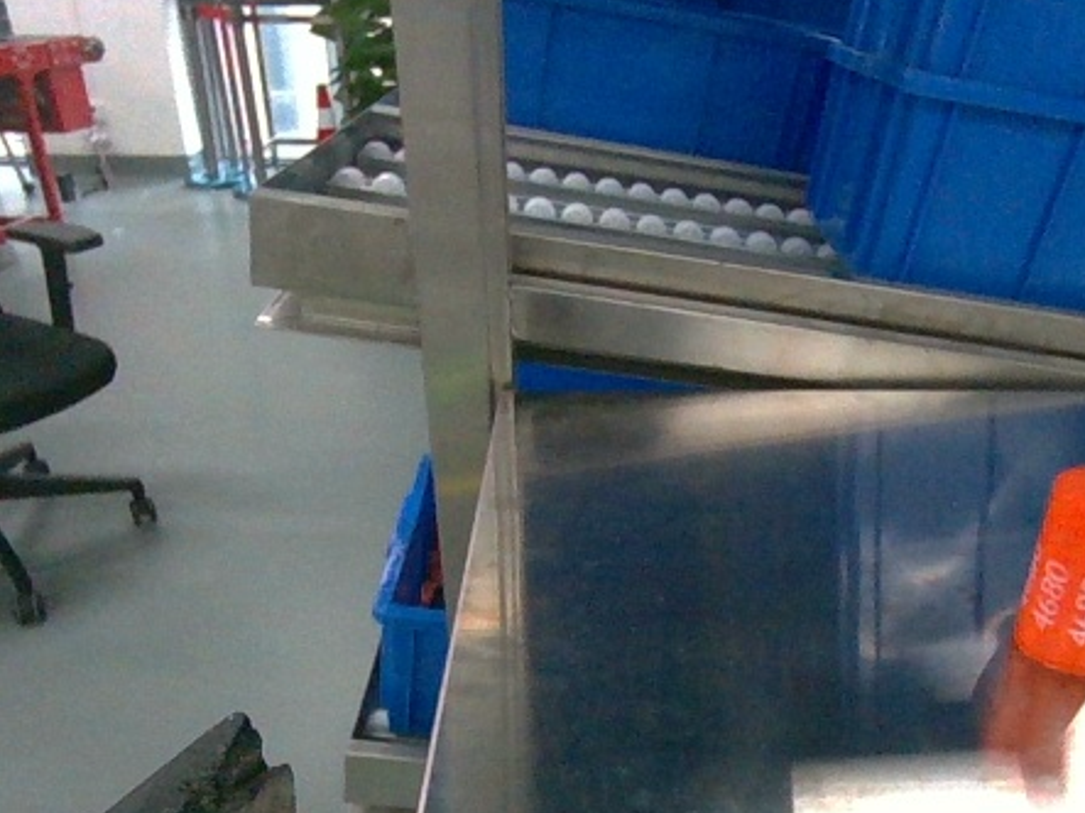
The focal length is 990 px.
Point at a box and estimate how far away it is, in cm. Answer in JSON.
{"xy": [415, 652], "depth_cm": 96.7}
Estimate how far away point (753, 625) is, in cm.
46.2
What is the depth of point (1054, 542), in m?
0.42
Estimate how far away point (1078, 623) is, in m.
0.42
